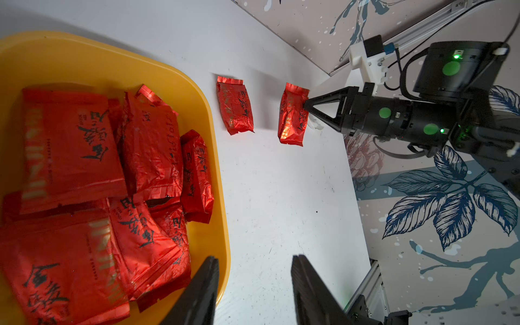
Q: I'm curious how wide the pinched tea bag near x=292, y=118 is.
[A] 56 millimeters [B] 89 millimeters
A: [A]
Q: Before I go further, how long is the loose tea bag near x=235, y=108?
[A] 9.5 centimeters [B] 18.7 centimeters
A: [A]
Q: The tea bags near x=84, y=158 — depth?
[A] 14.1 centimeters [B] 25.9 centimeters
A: [A]
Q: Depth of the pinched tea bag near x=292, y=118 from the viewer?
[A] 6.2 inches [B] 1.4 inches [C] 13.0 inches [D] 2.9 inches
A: [C]
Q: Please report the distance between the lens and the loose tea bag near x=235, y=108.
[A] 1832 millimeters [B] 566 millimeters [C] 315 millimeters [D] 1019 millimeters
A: [C]
